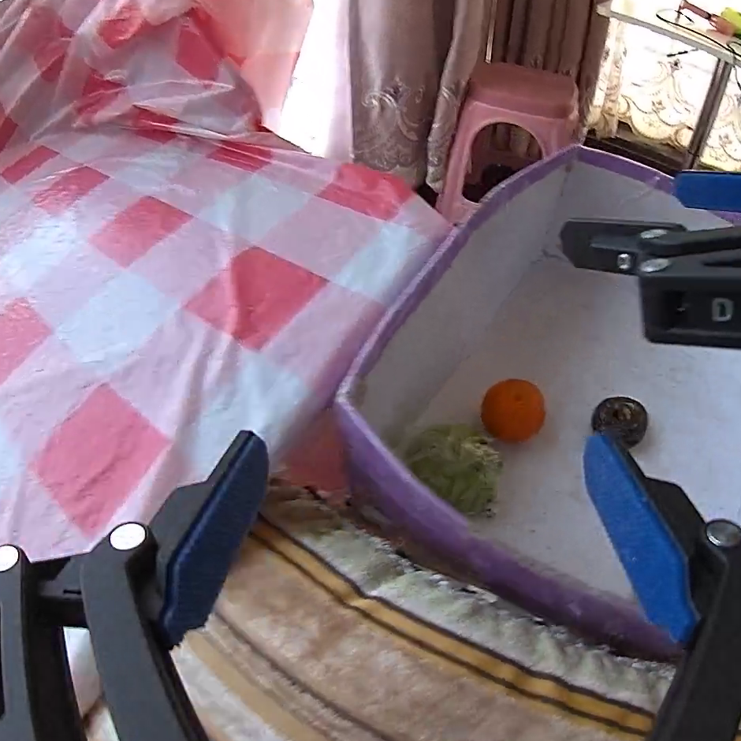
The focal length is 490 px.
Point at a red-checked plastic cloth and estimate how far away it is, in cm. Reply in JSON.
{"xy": [68, 271], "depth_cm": 23.5}
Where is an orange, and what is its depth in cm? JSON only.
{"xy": [515, 403], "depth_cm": 29.4}
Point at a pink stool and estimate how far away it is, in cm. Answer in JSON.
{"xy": [532, 100], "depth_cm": 104.5}
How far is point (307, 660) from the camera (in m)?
0.123
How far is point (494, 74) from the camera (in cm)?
113.2
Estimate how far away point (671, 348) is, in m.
0.373
